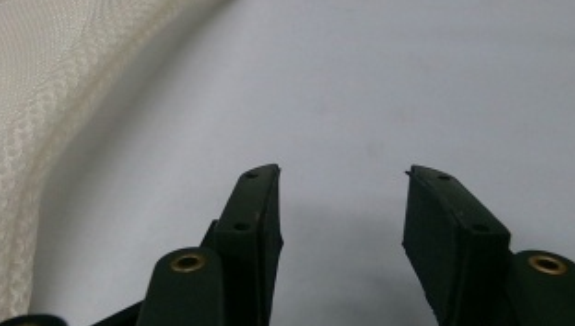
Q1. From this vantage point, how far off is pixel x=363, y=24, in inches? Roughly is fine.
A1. about 8 inches

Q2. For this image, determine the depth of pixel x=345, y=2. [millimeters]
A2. about 224 millimeters

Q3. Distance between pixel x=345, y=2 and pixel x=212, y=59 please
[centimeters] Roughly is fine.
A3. about 8 centimeters

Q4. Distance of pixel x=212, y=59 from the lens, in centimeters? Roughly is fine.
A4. about 21 centimeters

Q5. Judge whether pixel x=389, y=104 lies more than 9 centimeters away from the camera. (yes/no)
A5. yes

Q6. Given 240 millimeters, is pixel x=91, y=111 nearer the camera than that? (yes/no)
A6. yes

